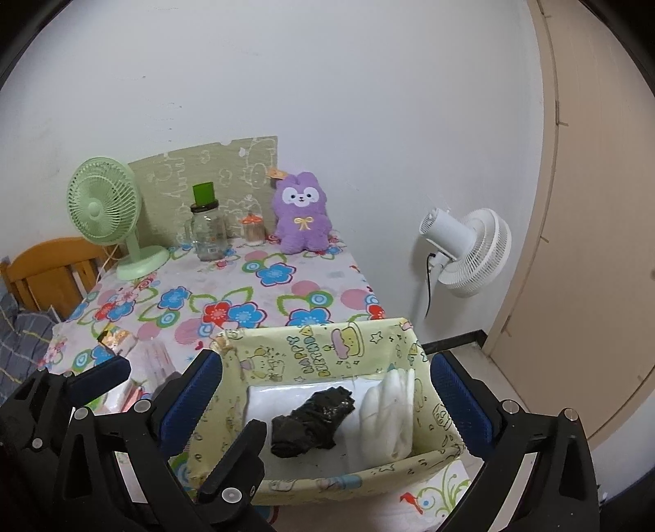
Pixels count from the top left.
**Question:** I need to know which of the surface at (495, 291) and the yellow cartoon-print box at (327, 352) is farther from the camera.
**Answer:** My answer is the surface at (495, 291).

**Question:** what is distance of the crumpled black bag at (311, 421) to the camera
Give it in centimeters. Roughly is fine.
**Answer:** I'd estimate 21 centimeters.

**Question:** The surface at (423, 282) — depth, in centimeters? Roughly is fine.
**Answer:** About 93 centimeters.

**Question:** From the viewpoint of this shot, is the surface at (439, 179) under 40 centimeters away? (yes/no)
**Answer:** no

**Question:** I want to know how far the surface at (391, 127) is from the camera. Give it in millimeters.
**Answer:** 613 millimeters.

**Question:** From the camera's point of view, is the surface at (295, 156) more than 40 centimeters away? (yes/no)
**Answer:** yes

